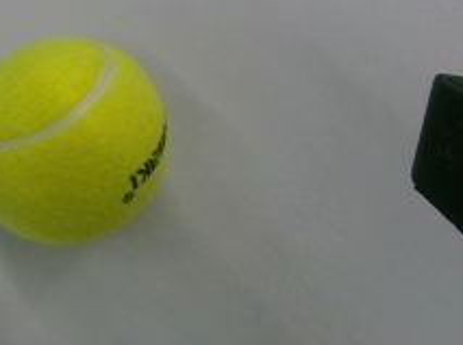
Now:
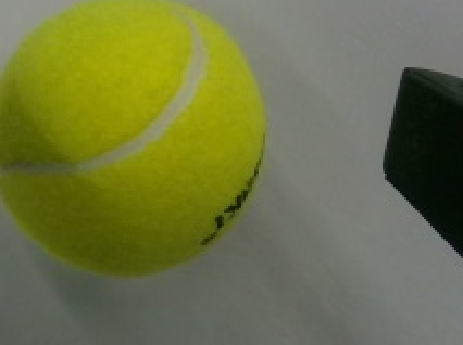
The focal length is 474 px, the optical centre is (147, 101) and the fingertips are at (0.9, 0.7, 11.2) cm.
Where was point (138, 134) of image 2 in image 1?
[67, 113]
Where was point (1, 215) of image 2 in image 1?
out of view
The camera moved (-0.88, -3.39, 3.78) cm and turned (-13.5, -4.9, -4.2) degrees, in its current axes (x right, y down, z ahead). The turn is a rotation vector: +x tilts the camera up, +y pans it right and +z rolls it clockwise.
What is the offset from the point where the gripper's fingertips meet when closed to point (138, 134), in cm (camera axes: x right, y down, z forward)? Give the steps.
Match in image 1: (67, 113)
Lens distortion: small
Without the rotation = (67, 113) rotated by (13.5, 4.9, 4.2) degrees = (110, -4)
Disparity in y = -4 − 134 = -138 px
Pixels from centre = -4 − 101 = -105 px
Depth = (focal length × move down − pixels from centre × move ahead) / disparity = (474 × (-3.39) − (-105) × 3.78) / (-138) = (-1606.86 − (-396.9)) / (-138) = -1209.96 / (-138) = 8.8 cm
Right of the camera = (x − centre x) × depth / focal length = (138 − 147) × 8.8 / 474 = -0.2 cm
Down from the camera = (y − centre y) × depth / focal length = (134 − 101) × 8.8 / 474 = 0.6 cm
Offset = (right, down, depth) − fingertips = (-0.2, 0.6, 8.8) − (0.9, 0.7, 11.2) = (-1.1, -0.1, -2.4) cm
Between the fingers? yes
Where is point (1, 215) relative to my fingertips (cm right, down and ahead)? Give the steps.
Match in image 1: out of view, so can't triangulate
Depth by eye ≈ 14.5 cm
Right of the camera = (x − centre x) × depth / focal length = (1 − 147) × 14.5 / 474 = -4.5 cm
Down from the camera = (y − centre y) × depth / focal length = (215 − 101) × 14.5 / 474 = 3.5 cm
Offset = (right, down, depth) − fingertips = (-4.5, 3.5, 14.5) − (0.9, 0.7, 11.2) = (-5.4, 2.8, 3.3) cm
Between the fingers? no
